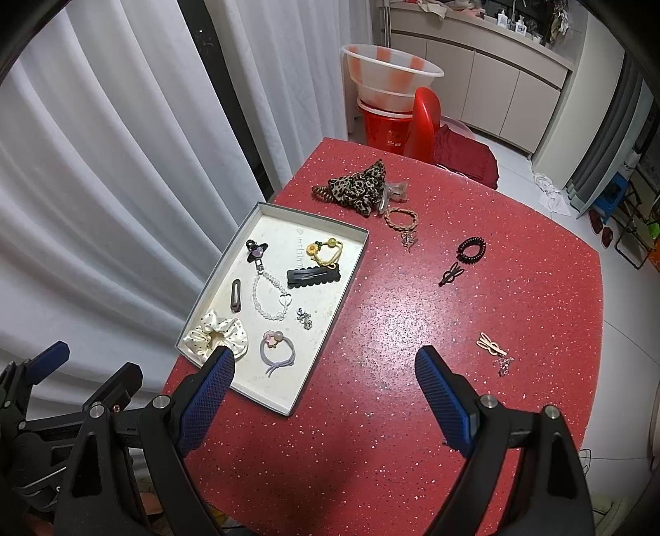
Input: The black snap clip at (314, 275) vs the red stool at (425, 123): is the first one nearer the camera? Write 1 for yes and 0 for no.
Output: 1
Input: The surface at (429, 363) vs the pink clip at (491, 346): is the first one nearer the camera? Write 1 for yes and 0 for no.
Output: 1
Input: The surface at (312, 471) vs the brown clip at (235, 295): is the first one nearer the camera? Write 1 for yes and 0 for no.
Output: 1
Input: The surface at (281, 175) vs the black bunny clip at (451, 273): is the first one nearer the camera? Write 1 for yes and 0 for no.
Output: 0
